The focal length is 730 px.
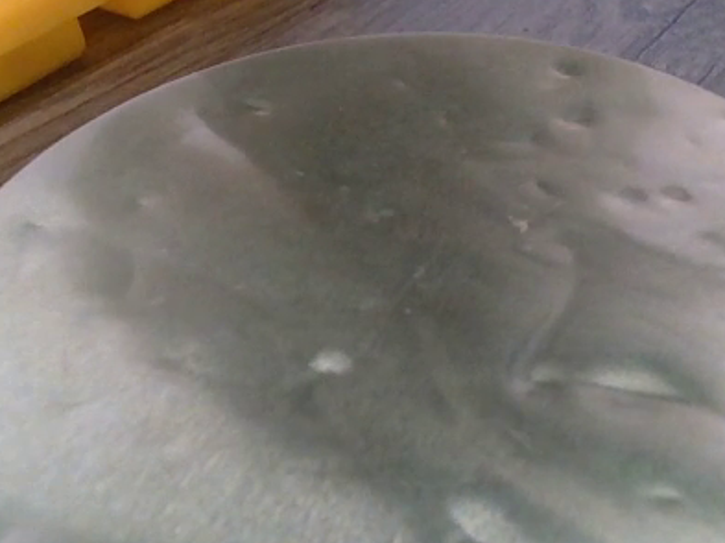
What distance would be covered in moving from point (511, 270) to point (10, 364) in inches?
1.44

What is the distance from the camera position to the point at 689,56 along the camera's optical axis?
0.201 meters

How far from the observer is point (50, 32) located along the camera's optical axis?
202 mm

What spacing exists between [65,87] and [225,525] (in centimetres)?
20.0

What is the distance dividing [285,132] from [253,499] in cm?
3.9

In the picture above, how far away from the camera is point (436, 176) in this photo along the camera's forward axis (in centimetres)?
6.4

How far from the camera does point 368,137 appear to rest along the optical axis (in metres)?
0.070

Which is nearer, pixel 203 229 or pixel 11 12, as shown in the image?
pixel 203 229

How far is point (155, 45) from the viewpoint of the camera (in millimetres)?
229

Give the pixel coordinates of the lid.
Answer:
(417, 364)

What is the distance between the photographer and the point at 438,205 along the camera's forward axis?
0.061 meters

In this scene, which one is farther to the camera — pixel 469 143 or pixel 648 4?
pixel 648 4

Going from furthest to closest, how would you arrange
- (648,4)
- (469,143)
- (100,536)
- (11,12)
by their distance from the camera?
(648,4), (11,12), (469,143), (100,536)

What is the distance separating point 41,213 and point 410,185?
32mm

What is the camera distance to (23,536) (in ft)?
0.140

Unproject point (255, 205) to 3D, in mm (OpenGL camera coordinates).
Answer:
(-9, 6, -63)

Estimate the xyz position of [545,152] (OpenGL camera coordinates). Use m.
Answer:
(0.017, 0.011, -0.066)

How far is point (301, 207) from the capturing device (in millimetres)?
62
